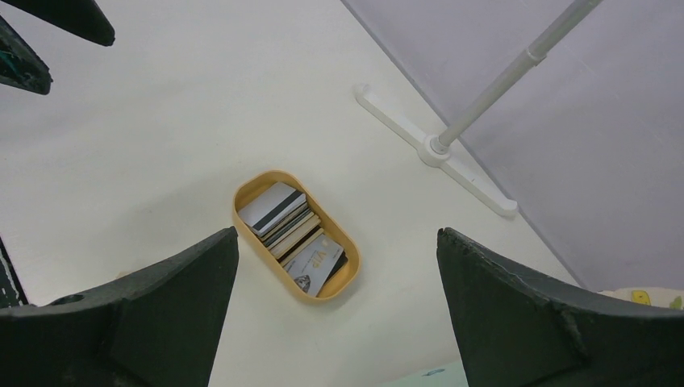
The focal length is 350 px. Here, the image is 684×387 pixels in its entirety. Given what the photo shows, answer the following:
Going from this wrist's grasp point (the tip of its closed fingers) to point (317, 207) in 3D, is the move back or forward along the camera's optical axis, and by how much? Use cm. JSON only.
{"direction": "forward", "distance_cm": 33.6}

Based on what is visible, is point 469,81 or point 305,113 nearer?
point 305,113

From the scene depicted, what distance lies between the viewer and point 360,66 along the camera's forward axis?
716mm

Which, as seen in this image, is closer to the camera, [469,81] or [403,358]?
[403,358]

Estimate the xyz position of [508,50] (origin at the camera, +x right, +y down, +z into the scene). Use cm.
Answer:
(28.5, -24.4, 58.6)

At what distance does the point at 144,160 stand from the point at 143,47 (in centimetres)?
21.7

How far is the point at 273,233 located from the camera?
17.83 inches

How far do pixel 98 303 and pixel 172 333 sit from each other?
25 mm

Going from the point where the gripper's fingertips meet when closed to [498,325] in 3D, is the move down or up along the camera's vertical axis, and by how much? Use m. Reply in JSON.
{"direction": "down", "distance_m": 0.018}

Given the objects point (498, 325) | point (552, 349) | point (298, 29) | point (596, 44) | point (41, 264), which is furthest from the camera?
point (298, 29)

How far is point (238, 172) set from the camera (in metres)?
0.52

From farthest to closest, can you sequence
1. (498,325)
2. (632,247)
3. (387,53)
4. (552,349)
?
(387,53) > (632,247) > (498,325) > (552,349)

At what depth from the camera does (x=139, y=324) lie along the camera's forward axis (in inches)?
2.98

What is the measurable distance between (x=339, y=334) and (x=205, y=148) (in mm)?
326

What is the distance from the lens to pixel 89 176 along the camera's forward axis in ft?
1.46

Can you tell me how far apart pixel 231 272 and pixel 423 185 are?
1.704ft

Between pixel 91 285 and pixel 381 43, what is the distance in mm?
702

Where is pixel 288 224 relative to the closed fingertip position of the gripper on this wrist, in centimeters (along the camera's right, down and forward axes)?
(-6.8, 2.3, 31.6)

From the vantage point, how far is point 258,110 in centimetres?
57.9

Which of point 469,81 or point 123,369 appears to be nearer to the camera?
point 123,369

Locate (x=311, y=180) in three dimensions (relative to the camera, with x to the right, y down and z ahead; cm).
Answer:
(-4.5, -2.3, 54.9)

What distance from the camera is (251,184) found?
471 mm

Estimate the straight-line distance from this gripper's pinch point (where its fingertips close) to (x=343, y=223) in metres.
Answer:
0.38

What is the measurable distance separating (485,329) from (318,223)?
1.289ft

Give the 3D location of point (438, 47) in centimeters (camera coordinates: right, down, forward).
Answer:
(19.4, -29.1, 68.8)

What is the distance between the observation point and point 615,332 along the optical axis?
0.05 metres

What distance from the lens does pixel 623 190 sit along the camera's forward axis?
55.0 cm
